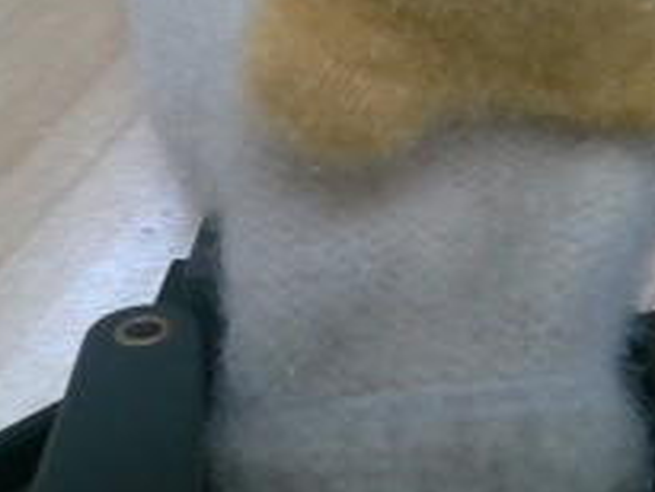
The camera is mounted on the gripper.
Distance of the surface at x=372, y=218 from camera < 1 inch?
no
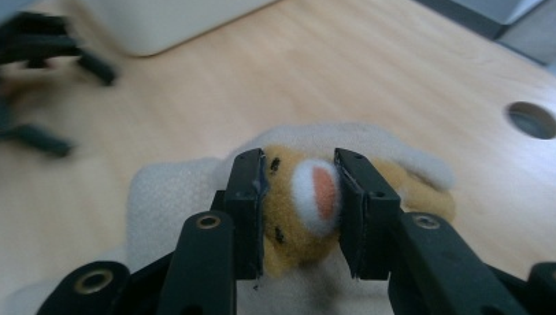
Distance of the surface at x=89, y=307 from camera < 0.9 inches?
no
